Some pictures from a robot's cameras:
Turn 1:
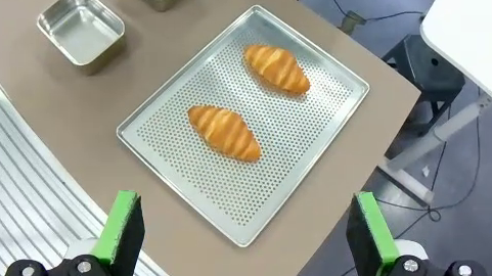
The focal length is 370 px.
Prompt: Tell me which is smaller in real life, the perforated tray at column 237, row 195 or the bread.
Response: The bread.

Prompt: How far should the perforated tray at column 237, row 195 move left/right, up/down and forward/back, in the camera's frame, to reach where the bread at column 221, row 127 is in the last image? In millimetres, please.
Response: Left 27 mm / up 117 mm / forward 6 mm.

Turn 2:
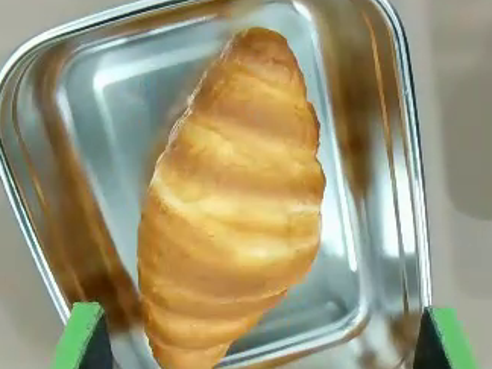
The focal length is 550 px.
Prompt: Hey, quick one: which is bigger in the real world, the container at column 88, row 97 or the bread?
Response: The container.

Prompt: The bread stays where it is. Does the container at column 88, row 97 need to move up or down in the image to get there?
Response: Down.

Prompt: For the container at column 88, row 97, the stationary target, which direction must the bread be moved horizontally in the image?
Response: Left.

